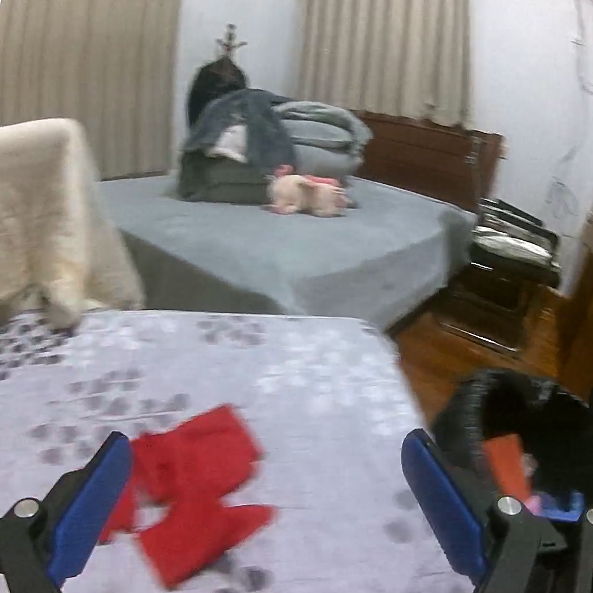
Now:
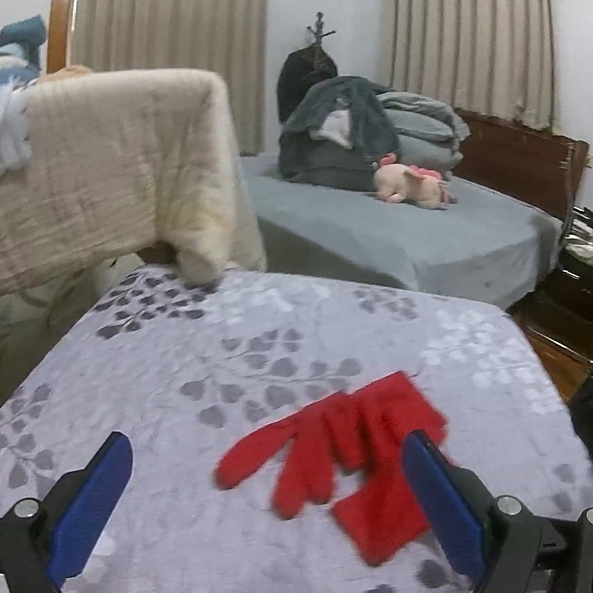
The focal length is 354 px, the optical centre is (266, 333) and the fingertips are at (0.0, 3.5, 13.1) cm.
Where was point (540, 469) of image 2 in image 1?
[375, 496]
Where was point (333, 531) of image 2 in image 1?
[134, 557]
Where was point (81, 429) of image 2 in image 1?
out of view
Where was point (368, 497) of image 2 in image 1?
[168, 528]
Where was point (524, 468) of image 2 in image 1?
[356, 496]
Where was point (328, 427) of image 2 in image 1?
[139, 463]
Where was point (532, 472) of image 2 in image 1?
[365, 500]
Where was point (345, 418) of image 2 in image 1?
[155, 454]
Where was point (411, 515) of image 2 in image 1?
[204, 545]
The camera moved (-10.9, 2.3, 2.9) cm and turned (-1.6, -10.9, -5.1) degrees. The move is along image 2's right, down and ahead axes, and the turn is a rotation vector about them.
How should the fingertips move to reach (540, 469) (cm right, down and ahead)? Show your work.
Same point in image 1: (375, 496)
Lens distortion: too large to triangulate
Estimated depth ≈ 22.1 cm
Right of the camera ≈ 23.9 cm
Down from the camera ≈ 11.8 cm
Offset = (right, down, depth) - fingertips = (23.9, 11.8, 22.1) - (0.0, 3.5, 13.1) = (23.9, 8.3, 9.0) cm
Between the fingers? no
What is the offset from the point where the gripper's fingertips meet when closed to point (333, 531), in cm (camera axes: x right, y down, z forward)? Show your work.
Same point in image 1: (134, 557)
Lens distortion: too large to triangulate
Estimated depth ≈ 20.0 cm
Right of the camera ≈ 4.3 cm
Down from the camera ≈ 12.8 cm
Offset = (right, down, depth) - fingertips = (4.3, 12.8, 20.0) - (0.0, 3.5, 13.1) = (4.3, 9.3, 6.9) cm
Between the fingers? no
